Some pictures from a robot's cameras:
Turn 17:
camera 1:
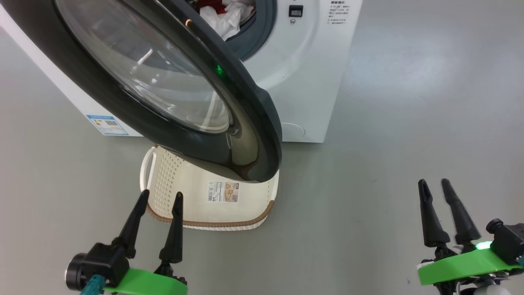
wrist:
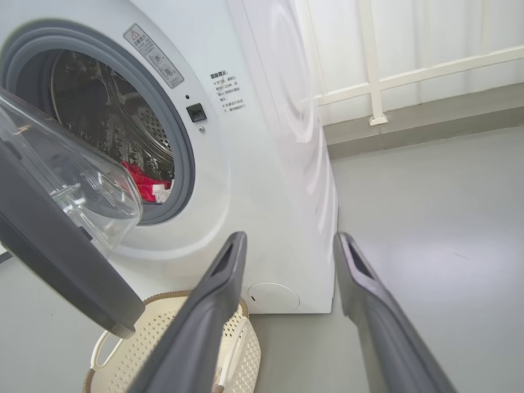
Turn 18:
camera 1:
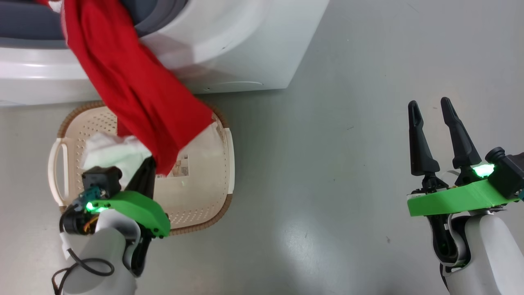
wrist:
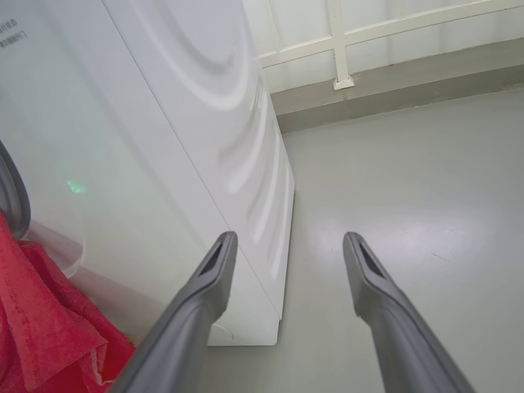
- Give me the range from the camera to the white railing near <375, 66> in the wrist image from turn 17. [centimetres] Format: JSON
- {"value_cm": 109.7}
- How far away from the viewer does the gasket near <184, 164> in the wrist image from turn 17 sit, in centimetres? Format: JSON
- {"value_cm": 42.7}
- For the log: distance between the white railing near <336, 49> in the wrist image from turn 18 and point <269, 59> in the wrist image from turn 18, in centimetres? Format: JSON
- {"value_cm": 24.2}
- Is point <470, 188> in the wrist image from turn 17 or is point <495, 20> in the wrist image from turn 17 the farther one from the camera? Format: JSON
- {"value": "point <495, 20> in the wrist image from turn 17"}
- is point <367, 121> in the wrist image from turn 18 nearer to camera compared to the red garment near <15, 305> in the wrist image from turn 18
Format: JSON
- {"value": false}
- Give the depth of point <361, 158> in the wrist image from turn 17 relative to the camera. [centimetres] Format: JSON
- {"value_cm": 110.9}
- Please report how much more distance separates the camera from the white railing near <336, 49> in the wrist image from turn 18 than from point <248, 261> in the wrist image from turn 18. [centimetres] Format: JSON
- {"value_cm": 61.5}
